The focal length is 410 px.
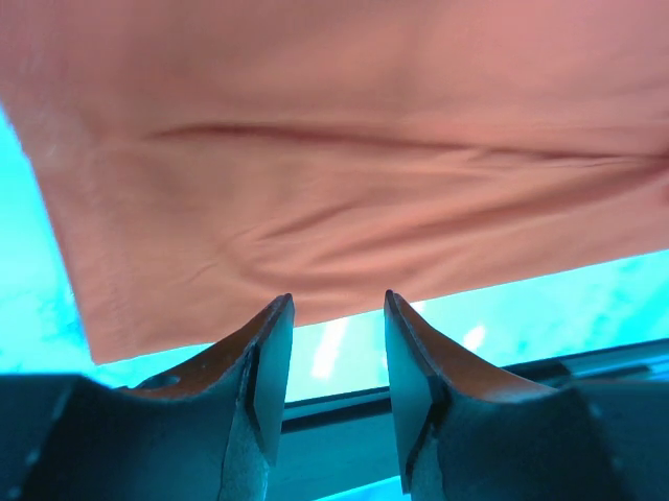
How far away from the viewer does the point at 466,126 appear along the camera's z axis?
0.677 ft

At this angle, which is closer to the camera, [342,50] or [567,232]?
[342,50]

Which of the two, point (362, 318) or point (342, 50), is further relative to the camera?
point (362, 318)

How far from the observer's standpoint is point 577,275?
338 millimetres

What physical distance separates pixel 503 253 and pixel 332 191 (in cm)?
14.4

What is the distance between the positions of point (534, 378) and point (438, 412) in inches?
16.90

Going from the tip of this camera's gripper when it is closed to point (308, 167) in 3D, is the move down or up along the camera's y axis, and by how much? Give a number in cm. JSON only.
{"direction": "up", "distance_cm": 5.7}

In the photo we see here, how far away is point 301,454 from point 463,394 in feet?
1.002

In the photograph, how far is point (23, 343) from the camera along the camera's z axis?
0.593 feet

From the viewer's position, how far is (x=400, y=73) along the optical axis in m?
0.176

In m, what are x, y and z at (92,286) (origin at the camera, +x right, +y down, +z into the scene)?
(-0.109, 0.015, 0.178)

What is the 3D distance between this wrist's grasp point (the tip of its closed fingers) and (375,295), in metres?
0.108

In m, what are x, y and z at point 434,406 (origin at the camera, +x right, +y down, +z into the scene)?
(0.016, 0.026, 0.069)

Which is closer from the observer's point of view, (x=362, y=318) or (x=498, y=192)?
(x=498, y=192)

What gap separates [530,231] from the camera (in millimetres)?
277

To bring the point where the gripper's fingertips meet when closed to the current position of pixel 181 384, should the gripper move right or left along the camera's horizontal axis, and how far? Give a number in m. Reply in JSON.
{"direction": "left", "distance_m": 0.025}

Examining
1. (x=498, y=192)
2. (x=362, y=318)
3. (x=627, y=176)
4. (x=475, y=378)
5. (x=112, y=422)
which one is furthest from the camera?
(x=627, y=176)

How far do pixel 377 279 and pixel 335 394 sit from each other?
108mm

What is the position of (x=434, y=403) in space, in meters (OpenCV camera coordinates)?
(0.016, 0.026, 0.069)

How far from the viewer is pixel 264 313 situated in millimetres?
122

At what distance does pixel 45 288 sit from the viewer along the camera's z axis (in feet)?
0.558

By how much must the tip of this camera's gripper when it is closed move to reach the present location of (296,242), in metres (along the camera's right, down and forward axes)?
(-0.021, -0.023, 0.058)

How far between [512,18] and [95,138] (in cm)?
18.0

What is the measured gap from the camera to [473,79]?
0.192 m

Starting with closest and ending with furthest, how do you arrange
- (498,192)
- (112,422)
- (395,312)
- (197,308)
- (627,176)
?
(112,422) < (395,312) < (197,308) < (498,192) < (627,176)

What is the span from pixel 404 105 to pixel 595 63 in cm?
11.5

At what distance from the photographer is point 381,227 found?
0.731 ft
